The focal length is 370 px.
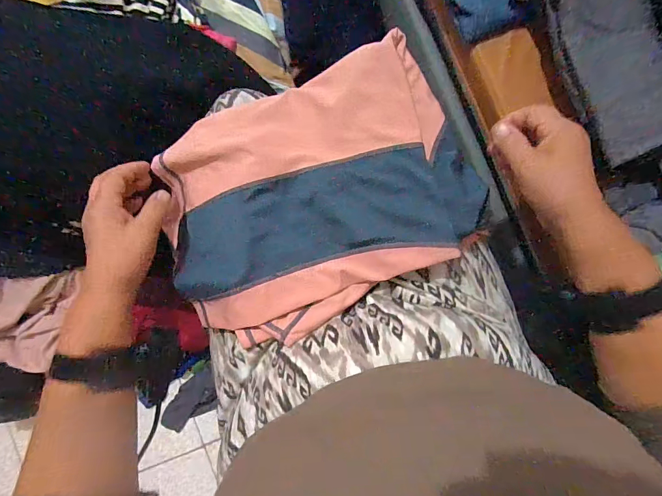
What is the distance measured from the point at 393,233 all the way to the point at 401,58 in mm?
174

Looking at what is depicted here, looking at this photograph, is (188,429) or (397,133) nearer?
(397,133)

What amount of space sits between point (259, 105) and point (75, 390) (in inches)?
12.74

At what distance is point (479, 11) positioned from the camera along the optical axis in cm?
45.5

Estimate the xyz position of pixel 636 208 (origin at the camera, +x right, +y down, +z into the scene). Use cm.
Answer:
(34.1, -4.4, 42.5)

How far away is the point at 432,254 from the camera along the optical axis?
0.361m

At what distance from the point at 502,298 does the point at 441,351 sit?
0.430 ft

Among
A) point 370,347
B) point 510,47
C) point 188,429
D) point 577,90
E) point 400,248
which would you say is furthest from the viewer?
point 188,429

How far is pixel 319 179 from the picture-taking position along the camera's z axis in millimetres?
388

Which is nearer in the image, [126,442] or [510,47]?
[126,442]

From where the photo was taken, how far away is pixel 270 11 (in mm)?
569

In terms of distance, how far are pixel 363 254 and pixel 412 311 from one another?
7.3cm

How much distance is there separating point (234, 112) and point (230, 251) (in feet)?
0.511

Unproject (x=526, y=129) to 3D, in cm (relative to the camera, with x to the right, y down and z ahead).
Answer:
(17.9, -10.9, 34.5)

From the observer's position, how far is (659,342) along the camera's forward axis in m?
0.326

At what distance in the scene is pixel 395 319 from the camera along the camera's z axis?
0.345 m

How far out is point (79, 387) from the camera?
12.08 inches

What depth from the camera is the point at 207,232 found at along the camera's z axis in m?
0.387

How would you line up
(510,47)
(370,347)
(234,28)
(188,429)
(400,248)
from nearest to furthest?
(370,347) → (400,248) → (510,47) → (234,28) → (188,429)

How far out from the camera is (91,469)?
0.990 feet

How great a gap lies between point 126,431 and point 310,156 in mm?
315

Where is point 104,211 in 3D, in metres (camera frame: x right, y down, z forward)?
(-0.205, -0.033, 0.328)
